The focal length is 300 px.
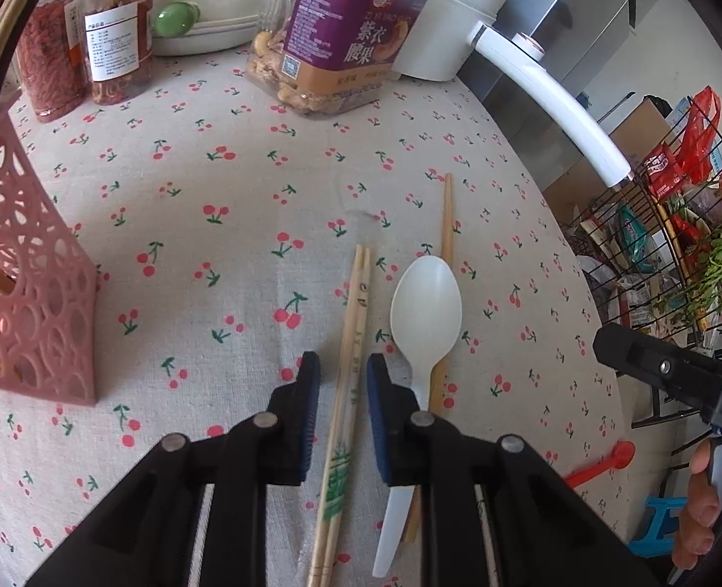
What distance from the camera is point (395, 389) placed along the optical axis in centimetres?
9.6

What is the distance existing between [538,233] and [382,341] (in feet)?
0.633

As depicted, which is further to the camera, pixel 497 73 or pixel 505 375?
pixel 497 73

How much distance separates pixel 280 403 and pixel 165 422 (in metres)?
0.056

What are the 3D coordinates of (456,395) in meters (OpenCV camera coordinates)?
(0.050, 0.053, 0.144)

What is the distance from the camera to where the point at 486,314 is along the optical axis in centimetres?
17.3

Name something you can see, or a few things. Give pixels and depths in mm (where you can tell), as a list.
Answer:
- white plastic spoon [426,303]: 144 mm
- single loose chopstick [447,225]: 186 mm
- pink perforated utensil holder [29,294]

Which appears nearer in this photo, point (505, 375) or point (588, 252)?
point (505, 375)

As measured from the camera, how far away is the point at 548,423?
15.9cm

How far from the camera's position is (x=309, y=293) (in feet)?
0.455

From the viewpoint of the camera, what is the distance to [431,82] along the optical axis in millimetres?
283

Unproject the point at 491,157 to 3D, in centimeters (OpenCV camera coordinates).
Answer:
(13.3, -13.4, 25.7)

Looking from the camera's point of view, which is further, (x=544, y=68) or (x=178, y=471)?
(x=544, y=68)

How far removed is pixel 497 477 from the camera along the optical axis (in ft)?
0.198

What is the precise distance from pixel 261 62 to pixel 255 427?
23.3cm

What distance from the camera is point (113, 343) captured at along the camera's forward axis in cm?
9.6

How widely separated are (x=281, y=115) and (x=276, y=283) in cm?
12.8

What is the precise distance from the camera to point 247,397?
0.111 m
